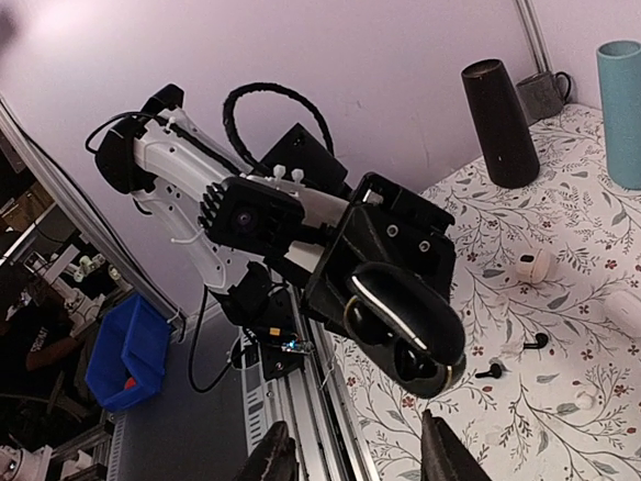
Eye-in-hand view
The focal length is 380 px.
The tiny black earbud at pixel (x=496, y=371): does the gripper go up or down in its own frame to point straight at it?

down

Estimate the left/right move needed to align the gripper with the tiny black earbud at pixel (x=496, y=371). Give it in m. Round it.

0.16 metres right

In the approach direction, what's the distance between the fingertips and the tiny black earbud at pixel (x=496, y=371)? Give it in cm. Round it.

22 centimetres

